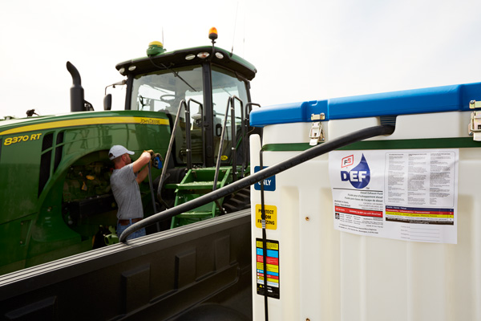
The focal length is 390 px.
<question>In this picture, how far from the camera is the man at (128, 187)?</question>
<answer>4.31m</answer>
